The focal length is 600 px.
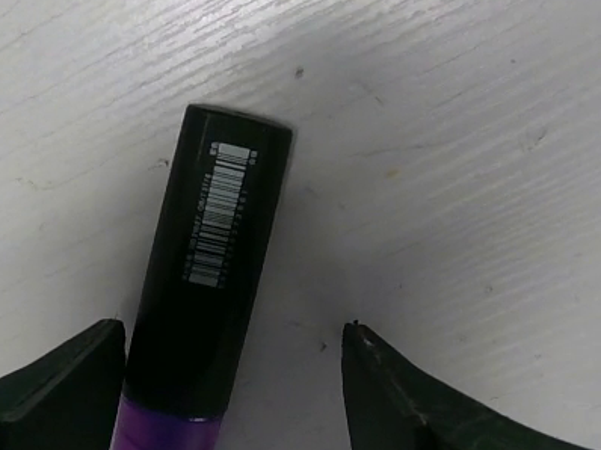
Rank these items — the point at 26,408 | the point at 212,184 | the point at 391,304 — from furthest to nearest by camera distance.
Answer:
the point at 391,304
the point at 212,184
the point at 26,408

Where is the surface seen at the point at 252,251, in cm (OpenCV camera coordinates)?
(-1.1, 0.6, 13.3)

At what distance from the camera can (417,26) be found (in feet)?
0.43

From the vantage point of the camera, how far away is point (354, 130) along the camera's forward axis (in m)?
0.14

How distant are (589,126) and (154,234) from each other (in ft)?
0.33

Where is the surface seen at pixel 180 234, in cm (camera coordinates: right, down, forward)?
(-2.7, 0.2, 13.0)

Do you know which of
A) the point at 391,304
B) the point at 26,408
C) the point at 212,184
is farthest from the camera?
the point at 391,304

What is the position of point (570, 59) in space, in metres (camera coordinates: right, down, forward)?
(0.057, -0.035, 0.133)

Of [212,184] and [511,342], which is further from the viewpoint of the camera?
[511,342]

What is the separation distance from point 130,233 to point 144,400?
4.1 cm

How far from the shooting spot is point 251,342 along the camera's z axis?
0.15 meters

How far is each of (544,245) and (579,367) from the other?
0.04 meters

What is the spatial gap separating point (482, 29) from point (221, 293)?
8.0 centimetres

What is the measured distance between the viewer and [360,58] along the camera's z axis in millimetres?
134

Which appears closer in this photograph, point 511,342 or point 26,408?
point 26,408

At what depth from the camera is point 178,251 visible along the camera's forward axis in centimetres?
13.0

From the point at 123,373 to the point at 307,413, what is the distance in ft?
0.17

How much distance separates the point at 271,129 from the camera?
0.13 meters

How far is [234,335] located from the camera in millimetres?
137

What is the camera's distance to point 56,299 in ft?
0.49

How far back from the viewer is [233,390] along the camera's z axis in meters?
0.16

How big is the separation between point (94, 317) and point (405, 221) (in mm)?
83
